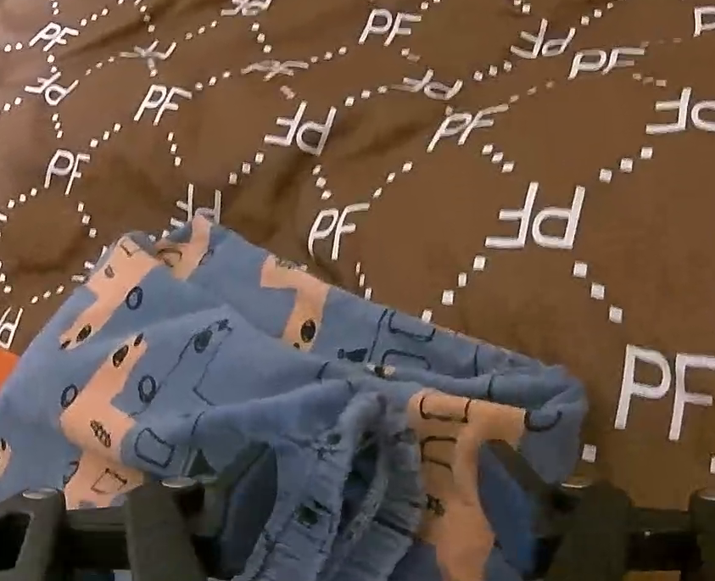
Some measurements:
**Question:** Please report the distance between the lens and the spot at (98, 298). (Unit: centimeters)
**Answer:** approximately 25.0 cm

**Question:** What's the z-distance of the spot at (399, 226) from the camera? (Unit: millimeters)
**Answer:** approximately 252 mm

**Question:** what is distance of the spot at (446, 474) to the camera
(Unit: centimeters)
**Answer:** approximately 16.3 cm

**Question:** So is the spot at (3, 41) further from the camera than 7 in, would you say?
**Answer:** yep

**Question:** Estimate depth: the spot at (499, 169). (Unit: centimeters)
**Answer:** approximately 23.5 cm

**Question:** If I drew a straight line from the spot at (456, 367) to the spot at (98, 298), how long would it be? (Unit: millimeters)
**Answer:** approximately 151 mm

